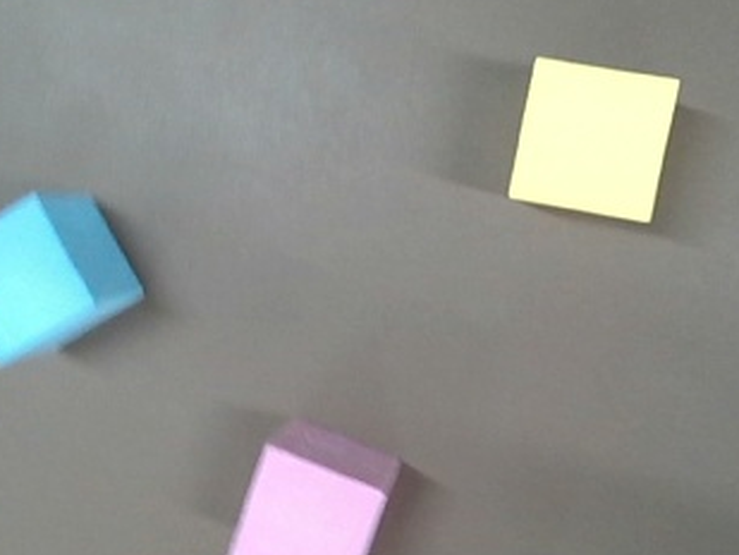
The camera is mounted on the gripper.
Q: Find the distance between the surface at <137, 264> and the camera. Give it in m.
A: 0.496 metres
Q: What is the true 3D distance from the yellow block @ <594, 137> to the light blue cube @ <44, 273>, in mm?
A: 258 millimetres
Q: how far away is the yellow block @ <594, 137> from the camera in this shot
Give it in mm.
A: 392 millimetres
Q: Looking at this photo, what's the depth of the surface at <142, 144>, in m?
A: 0.490 metres
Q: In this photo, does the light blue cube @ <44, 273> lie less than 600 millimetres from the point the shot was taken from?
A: Yes
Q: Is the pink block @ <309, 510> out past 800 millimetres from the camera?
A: No
